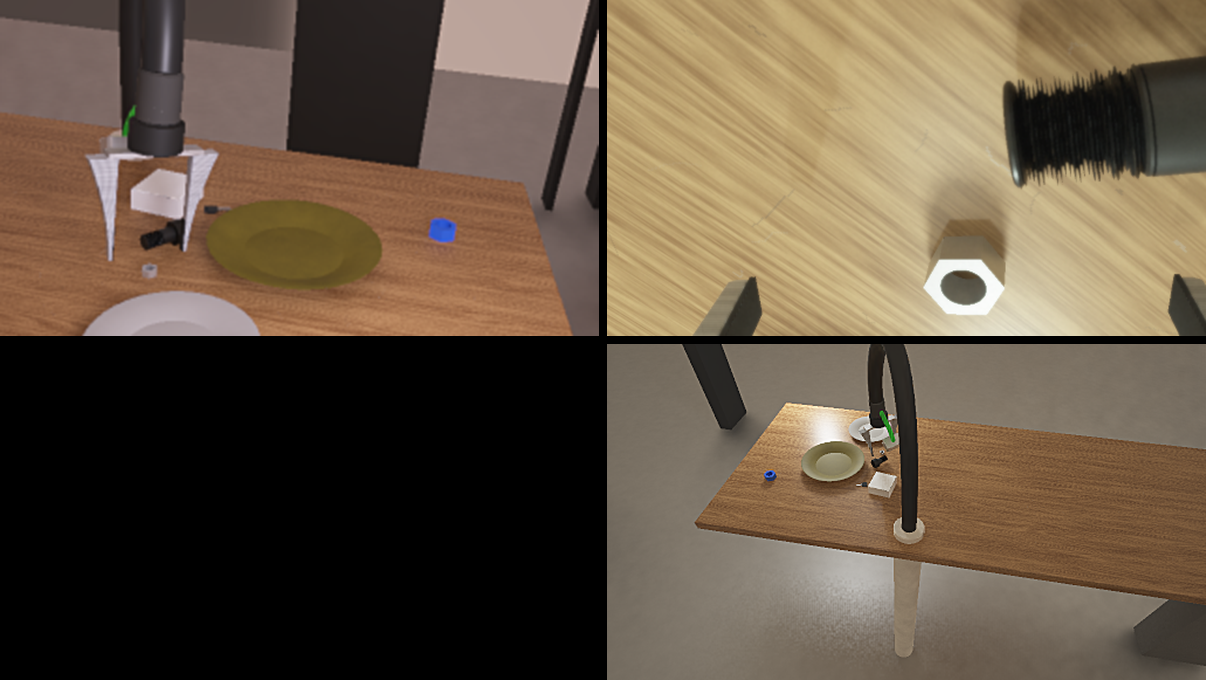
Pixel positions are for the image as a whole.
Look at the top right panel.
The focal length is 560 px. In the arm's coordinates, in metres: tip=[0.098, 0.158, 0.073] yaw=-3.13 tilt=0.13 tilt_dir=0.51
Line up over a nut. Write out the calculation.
Nut: pixel (966, 289)
Spot straight below the gripper: (972, 229)
Error right in the picture ≈ -0.001 m
Error up in the picture ≈ -0.015 m
Picture right, in the arm's axes = (cos(yaw), sin(yaw)) = (cos(-3.13), sin(-3.13)) = (-1.000, -0.012)
Picture up, in the arm's axes = (-sin(yaw), cos(yaw)) = (0.012, -1.000)
Move = error right * picture right + error up * picture up = -0.001 * (-1.000, -0.012) + (-0.015) * (0.012, -1.000) = (0.001, 0.015) m
New position = tip + move = (0.098, 0.158) + (0.001, 0.015) = (0.099, 0.173) m
Distance to move = sqrt(0.001^2 + 0.015^2) = 0.015 m
Lined up before moving (within 0.02 m)? 0.015 < 0.02, so yes
